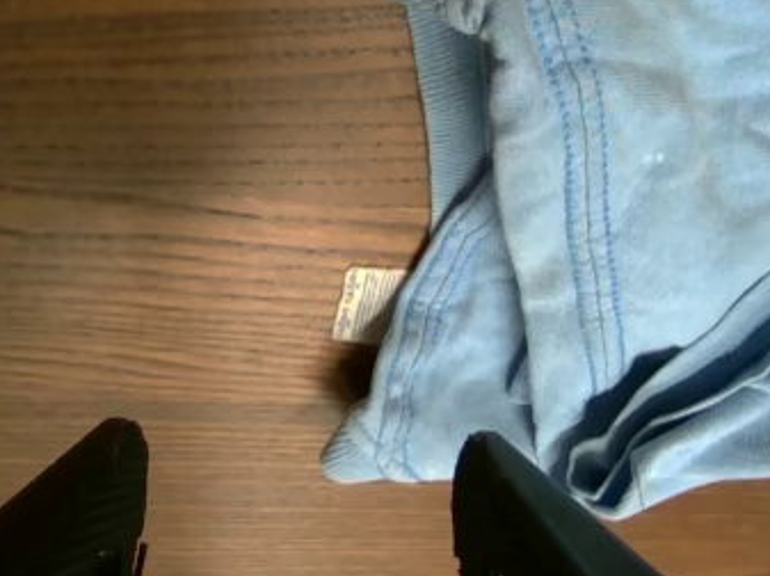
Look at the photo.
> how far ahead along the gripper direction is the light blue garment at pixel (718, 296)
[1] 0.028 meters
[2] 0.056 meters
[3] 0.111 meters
[3] 0.111 meters
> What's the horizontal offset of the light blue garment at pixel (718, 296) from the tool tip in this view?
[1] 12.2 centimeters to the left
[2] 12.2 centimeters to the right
[2] 12.2 centimeters to the right
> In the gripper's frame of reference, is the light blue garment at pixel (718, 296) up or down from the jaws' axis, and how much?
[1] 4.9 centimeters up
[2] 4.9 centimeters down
[2] 4.9 centimeters down
